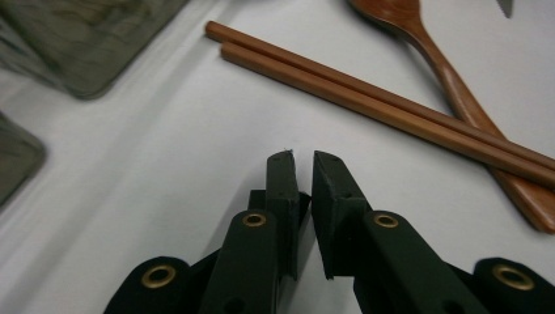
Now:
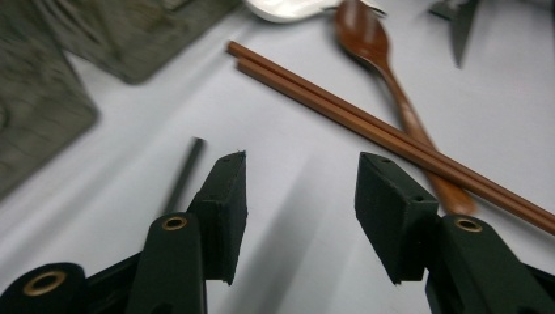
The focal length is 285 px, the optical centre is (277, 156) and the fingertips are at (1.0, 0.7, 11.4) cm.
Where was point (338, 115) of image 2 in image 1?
[365, 106]
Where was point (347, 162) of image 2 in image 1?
[387, 170]
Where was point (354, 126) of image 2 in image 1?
[388, 118]
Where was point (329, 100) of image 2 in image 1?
[351, 86]
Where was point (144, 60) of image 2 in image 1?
[98, 64]
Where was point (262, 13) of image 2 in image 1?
out of view
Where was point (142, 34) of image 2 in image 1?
[86, 30]
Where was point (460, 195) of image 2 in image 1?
[549, 201]
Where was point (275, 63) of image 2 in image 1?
[271, 44]
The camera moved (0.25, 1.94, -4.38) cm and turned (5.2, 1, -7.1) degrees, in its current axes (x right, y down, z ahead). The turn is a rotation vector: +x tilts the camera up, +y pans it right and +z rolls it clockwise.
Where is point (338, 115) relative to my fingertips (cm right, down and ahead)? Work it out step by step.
Same point in image 1: (365, 106)
Lens distortion: small
Corrected for the turn = (365, 106) rotated by (-5.2, -1, 7.1) degrees = (363, 143)
Shift in y = 143 - 115 = 28 px
Pixels from centre = 143 - 156 = -13 px
Depth = (focal length * move down - pixels from centre * move ahead) / shift = (285 * 1.94 - (-13) * (-4.38)) / 28 = (552.9 - 56.94) / 28 = 495.96 / 28 = 17.7 cm
Right of the camera = (x - centre x) * depth / focal length = (338 - 277) * 17.7 / 285 = 3.8 cm
Down from the camera = (y - centre y) * depth / focal length = (115 - 156) * 17.7 / 285 = -2.5 cm
From the fingertips = (right, down, depth) - fingertips = (3.8, -2.5, 17.7) - (1.0, 0.7, 11.4) = (2.8, -3.2, 6.3) cm
Between the fingers? no
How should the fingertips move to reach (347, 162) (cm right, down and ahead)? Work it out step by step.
Same point in image 1: (387, 170)
Lens distortion: small
Corrected for the turn = (387, 170) rotated by (-5.2, -1, 7.1) degrees = (378, 209)
Shift in y = 209 - 162 = 47 px
Pixels from centre = 209 - 156 = 53 px
Depth = (focal length * move down - pixels from centre * move ahead) / shift = (285 * 1.94 - 53 * (-4.38)) / 47 = (552.9 - (-232.14)) / 47 = 785.04 / 47 = 16.7 cm
Right of the camera = (x - centre x) * depth / focal length = (347 - 277) * 16.7 / 285 = 4.1 cm
Down from the camera = (y - centre y) * depth / focal length = (162 - 156) * 16.7 / 285 = 0.4 cm
From the fingertips = (right, down, depth) - fingertips = (4.1, 0.4, 16.7) - (1.0, 0.7, 11.4) = (3.1, -0.3, 5.3) cm
Between the fingers? no
